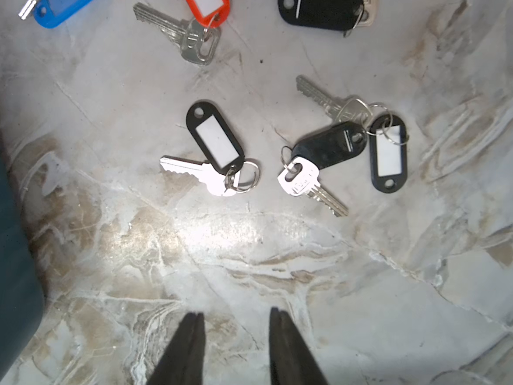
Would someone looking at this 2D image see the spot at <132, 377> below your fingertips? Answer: Yep.
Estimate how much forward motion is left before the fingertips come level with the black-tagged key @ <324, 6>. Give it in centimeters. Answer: 12.5 centimeters forward.
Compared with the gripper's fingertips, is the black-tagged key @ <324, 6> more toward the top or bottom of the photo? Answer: Top.
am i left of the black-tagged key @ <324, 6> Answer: yep
